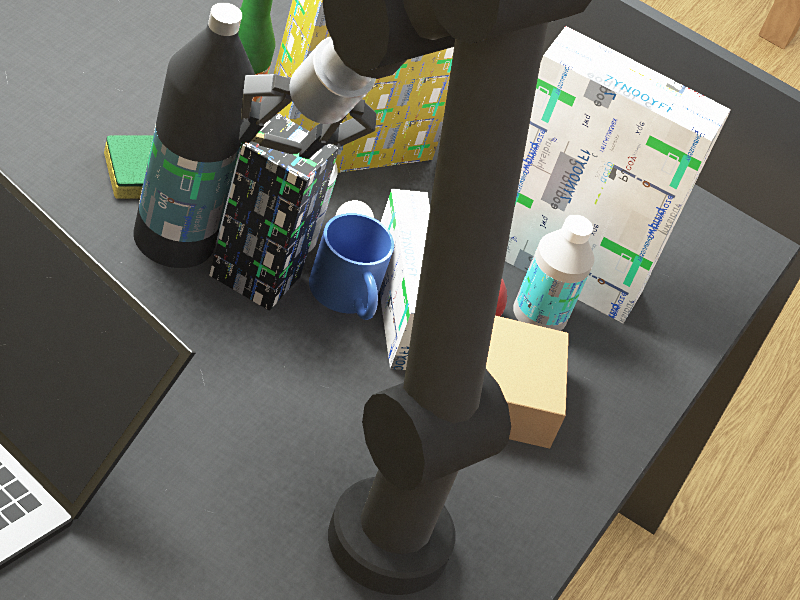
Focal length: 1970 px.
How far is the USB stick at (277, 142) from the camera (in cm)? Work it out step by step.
Actual size ~ 4.5 cm
Endpoints: (255, 137), (301, 149)
Size in pixels = sqrt((301 - 255)**2 + (149 - 137)**2) = 48 px
Distance = focal length * actual size / size in pixels = 1970 * 4.5 / 48 = 184.7 cm
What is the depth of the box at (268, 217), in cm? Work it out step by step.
Actual size ~ 9.6 cm
Endpoints: (227, 205), (313, 231)
Size in pixels = sqrt((313 - 227)**2 + (231 - 205)**2) = 90 px
Distance = focal length * actual size / size in pixels = 1970 * 9.6 / 90 = 210.1 cm
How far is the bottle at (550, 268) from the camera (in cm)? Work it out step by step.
Actual size ~ 6.0 cm
Endpoints: (532, 260), (584, 283)
Size in pixels = sqrt((584 - 532)**2 + (283 - 260)**2) = 57 px
Distance = focal length * actual size / size in pixels = 1970 * 6.0 / 57 = 207.4 cm
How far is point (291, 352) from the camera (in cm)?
203.2
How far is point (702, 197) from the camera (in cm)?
236.0
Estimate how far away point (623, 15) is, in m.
2.417
